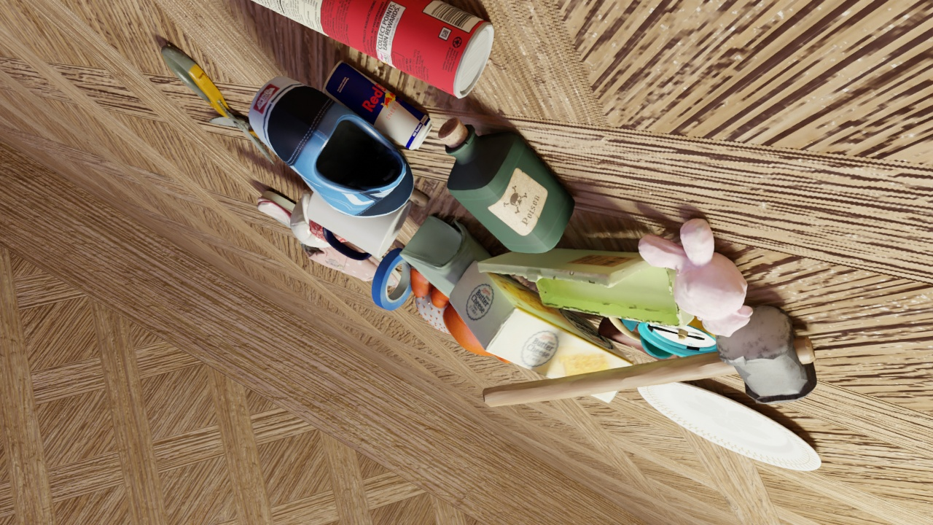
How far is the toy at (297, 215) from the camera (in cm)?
91.7
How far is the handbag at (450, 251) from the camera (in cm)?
80.1
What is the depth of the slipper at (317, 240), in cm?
112.1
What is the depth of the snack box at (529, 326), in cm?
75.5
